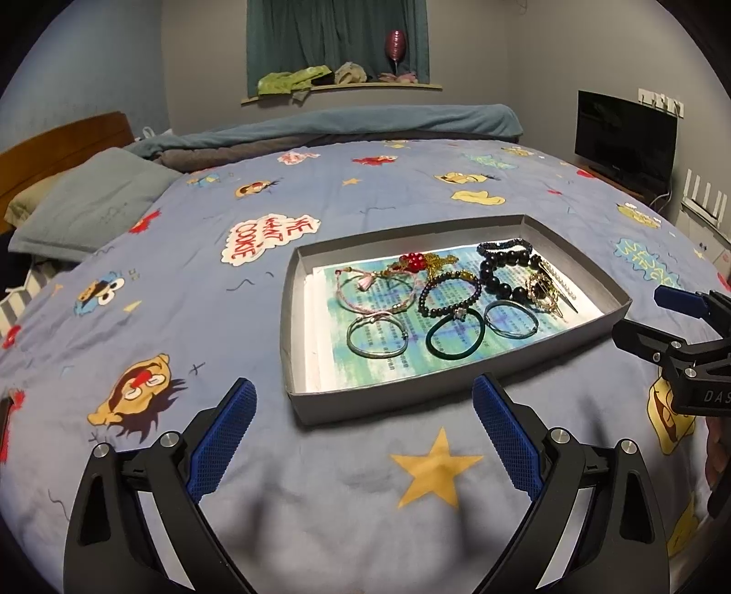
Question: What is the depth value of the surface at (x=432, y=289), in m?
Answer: 0.265 m

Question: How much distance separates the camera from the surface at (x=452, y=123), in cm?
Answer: 100.0 cm

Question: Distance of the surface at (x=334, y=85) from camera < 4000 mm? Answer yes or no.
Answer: Yes

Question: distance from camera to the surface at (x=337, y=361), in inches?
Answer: 8.1 in

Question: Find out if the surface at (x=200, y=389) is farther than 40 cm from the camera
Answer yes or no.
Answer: No

